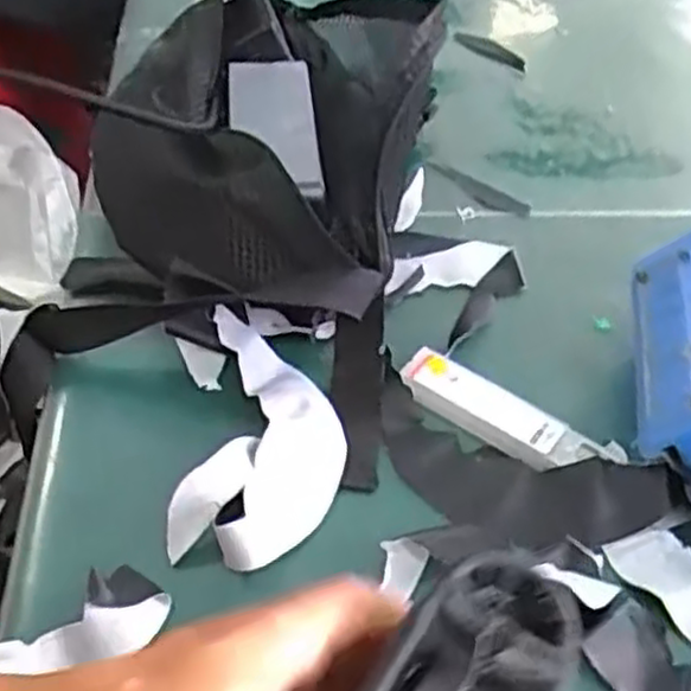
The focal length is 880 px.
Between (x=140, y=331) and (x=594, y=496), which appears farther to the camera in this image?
(x=140, y=331)

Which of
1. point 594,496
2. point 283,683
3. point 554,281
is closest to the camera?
point 283,683

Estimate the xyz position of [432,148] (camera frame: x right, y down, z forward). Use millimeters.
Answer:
(53, -122, 567)

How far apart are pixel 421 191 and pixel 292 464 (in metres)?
0.22

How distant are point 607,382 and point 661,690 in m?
0.16

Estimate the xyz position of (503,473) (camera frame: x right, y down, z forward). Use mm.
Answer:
(71, 58, 398)

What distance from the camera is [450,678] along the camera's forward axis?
0.26 meters

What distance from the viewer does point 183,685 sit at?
0.759ft

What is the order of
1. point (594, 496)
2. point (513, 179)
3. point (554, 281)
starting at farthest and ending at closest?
point (513, 179) > point (554, 281) > point (594, 496)

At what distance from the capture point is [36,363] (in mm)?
427

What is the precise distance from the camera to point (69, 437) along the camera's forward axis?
1.378 feet

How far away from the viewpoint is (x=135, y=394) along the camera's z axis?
42.7cm

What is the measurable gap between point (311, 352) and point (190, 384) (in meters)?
0.06

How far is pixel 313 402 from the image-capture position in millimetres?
410

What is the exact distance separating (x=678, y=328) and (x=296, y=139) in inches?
8.81

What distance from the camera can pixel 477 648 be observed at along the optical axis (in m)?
0.26

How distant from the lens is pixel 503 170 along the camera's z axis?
0.56 metres

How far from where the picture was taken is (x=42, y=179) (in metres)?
1.10

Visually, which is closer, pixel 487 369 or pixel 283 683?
pixel 283 683

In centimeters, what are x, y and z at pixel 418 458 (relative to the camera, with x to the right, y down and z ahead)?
(3.3, 5.2, 40.3)

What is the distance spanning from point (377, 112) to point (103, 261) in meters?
0.16

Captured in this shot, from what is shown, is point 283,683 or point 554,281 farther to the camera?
point 554,281

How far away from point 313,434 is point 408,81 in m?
0.18
